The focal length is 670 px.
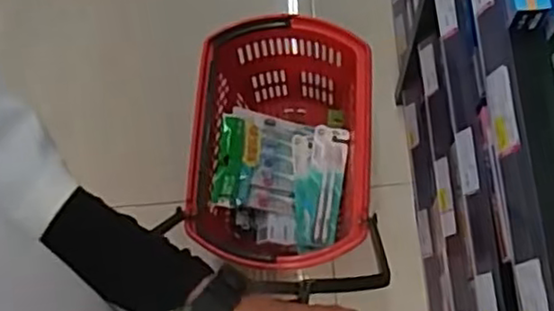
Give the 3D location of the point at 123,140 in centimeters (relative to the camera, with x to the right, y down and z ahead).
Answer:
(-48.1, -4.8, 216.3)

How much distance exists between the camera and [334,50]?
1.290 m

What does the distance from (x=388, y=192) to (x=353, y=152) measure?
28.5cm

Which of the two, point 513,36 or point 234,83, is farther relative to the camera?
point 234,83

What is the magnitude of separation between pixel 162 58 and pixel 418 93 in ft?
2.971

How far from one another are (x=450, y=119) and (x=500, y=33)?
0.384 meters

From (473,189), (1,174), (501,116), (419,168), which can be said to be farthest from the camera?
(419,168)

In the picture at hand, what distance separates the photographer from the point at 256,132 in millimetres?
1277

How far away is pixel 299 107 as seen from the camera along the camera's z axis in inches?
58.98

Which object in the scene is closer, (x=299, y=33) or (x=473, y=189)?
(x=473, y=189)

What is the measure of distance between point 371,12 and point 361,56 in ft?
2.035

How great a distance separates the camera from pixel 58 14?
1960 mm

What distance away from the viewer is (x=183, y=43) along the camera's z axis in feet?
6.643

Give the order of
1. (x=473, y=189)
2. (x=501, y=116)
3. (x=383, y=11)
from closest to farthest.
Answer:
1. (x=501, y=116)
2. (x=473, y=189)
3. (x=383, y=11)

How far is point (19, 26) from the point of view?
196.9 cm

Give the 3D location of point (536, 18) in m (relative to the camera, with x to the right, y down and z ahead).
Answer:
(0.300, -0.159, 0.742)

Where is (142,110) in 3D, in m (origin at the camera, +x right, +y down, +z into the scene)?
(-0.416, -0.143, 2.127)

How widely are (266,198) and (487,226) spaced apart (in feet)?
1.591

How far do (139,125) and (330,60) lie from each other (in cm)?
98.5

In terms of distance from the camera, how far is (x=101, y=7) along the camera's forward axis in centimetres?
195.0

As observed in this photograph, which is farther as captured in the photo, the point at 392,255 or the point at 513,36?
the point at 392,255

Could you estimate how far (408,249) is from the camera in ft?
4.801

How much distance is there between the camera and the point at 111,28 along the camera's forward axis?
199.4 cm
